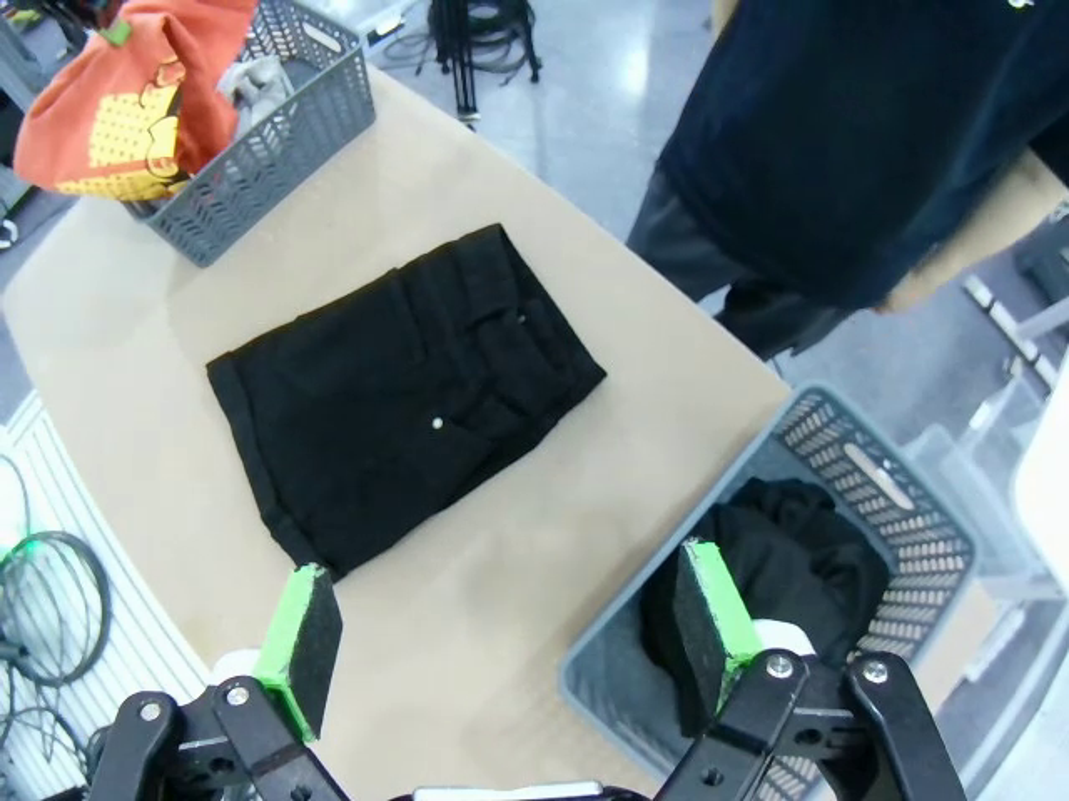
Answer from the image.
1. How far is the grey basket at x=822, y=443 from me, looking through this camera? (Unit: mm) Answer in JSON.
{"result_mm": 487}
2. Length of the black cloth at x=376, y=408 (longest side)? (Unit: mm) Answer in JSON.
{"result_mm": 327}
